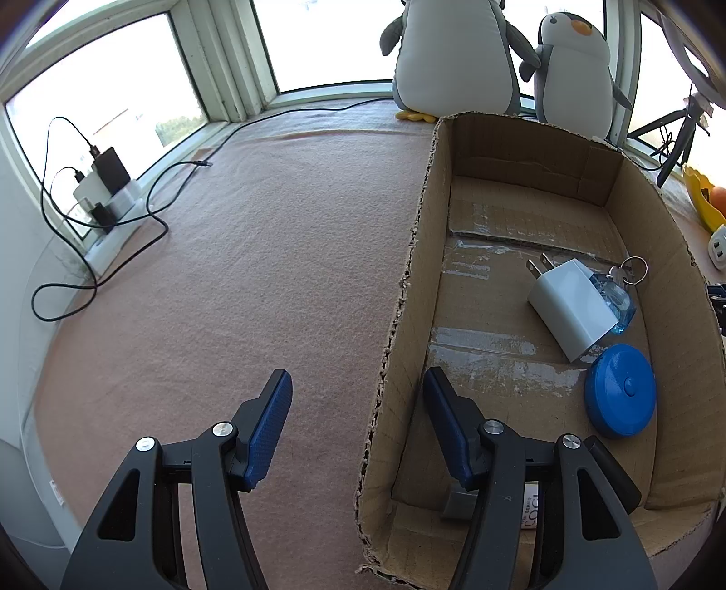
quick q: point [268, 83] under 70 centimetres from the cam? yes
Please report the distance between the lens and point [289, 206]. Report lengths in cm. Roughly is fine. Estimated at 23 centimetres.
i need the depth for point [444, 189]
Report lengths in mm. Roughly 167 millimetres from the viewpoint.
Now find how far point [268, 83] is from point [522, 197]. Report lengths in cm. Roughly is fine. It's about 54 centimetres.
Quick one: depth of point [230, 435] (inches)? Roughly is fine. Maybe 3 inches.
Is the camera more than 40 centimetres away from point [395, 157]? no
